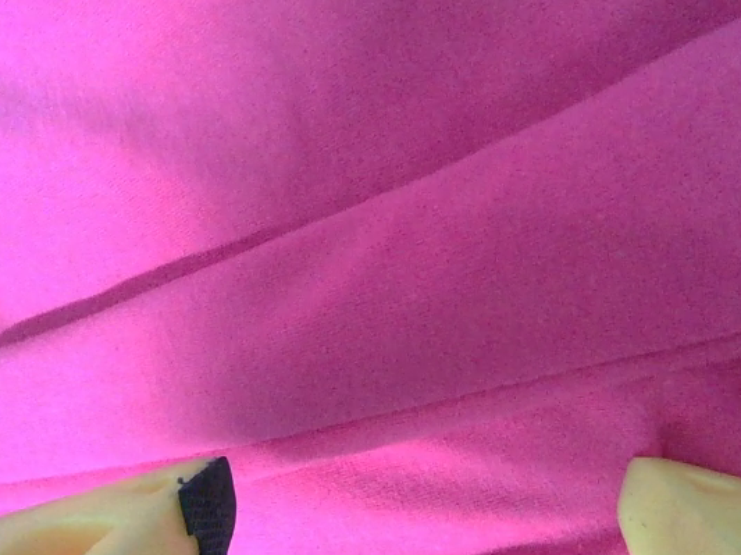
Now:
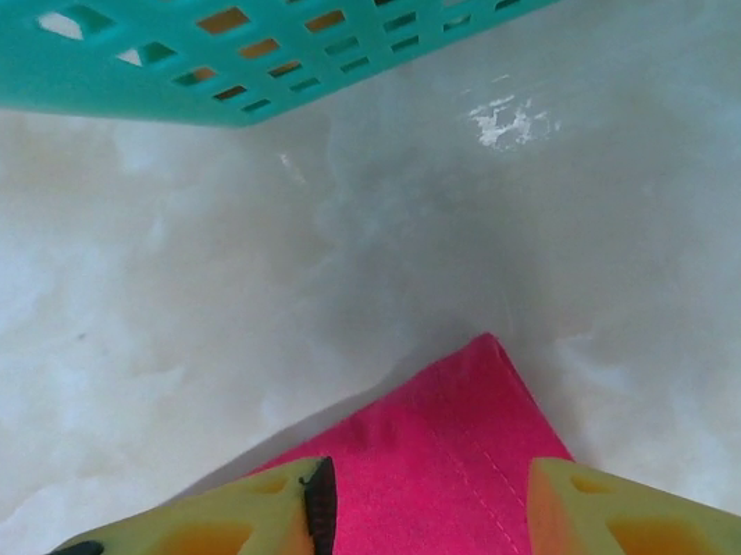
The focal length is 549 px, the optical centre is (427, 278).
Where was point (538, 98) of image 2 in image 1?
out of view
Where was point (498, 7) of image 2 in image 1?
out of view
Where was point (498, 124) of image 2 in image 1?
out of view
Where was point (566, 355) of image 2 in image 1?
out of view
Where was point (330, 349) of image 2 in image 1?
out of view
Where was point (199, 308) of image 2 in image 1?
out of view
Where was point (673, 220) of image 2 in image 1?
out of view
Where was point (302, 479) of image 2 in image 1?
on the gripper
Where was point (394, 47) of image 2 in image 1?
out of view
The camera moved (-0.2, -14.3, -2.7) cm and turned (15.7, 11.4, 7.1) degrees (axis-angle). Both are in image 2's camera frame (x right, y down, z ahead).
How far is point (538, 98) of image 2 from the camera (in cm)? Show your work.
Same point in image 1: out of view, so can't triangulate
Depth by eye ≈ 12.4 cm
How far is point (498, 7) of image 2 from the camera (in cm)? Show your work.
Same point in image 1: out of view, so can't triangulate
Depth by eye ≈ 10.8 cm
